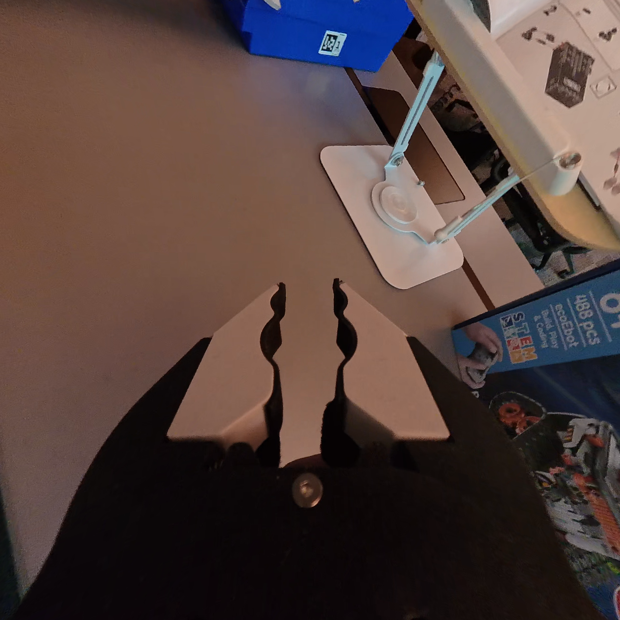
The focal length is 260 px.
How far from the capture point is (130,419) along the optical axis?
0.215ft

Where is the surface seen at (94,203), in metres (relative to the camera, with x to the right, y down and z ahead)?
(-0.187, -0.092, 0.226)

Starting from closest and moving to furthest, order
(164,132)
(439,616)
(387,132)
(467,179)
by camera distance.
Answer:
(439,616) < (164,132) < (387,132) < (467,179)

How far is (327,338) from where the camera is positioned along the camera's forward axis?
10.43 inches

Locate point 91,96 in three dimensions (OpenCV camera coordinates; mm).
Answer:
(-218, -213, 259)

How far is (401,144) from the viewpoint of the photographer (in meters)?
0.359

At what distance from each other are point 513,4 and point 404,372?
11.61 inches

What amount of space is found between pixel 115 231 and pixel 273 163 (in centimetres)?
19.2

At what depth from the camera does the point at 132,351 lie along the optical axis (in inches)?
7.84

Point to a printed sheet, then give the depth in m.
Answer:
(570, 60), 0.187 m

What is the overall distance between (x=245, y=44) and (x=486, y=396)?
55.4 cm

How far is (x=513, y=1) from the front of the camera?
7.51 inches

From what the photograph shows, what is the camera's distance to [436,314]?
13.18 inches

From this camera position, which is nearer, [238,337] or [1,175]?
[238,337]

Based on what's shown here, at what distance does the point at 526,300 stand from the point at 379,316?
0.230 meters

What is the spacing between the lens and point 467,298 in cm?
36.8

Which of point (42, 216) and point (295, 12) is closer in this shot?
point (42, 216)

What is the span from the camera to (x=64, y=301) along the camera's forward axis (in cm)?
19.4
